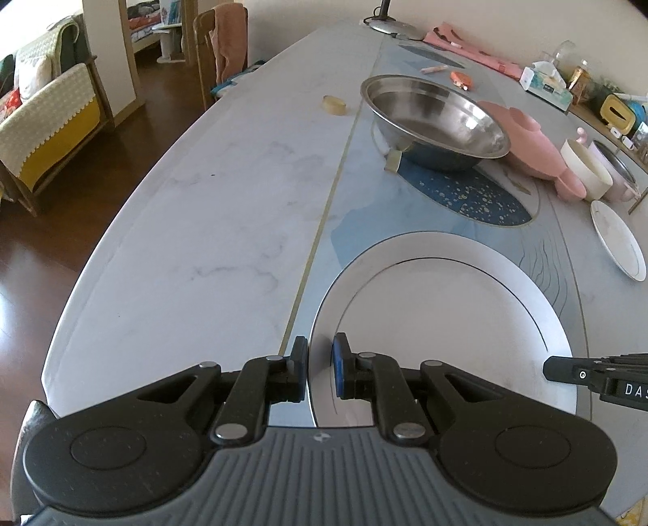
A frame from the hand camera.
The estimated depth of point (x=558, y=299) from the camera is 23.6 centimetres.
The distance separating point (x=231, y=309) and point (x=556, y=344) is roughly 24.4 centimetres.
Measured from the camera, point (x=268, y=49) sits behind the marble table @ (x=211, y=227) by 79.0 centimetres.
Relative to point (x=556, y=344), point (x=405, y=65) is further back by 34.5 centimetres.
The Euclidean distance from the marble table @ (x=211, y=227) to point (x=405, y=65) measures 55.4 centimetres.
Measured from the camera, point (x=231, y=309) is 20.3 centimetres away.
Of the two, point (x=369, y=339) and point (x=92, y=242), the farther is point (x=92, y=242).
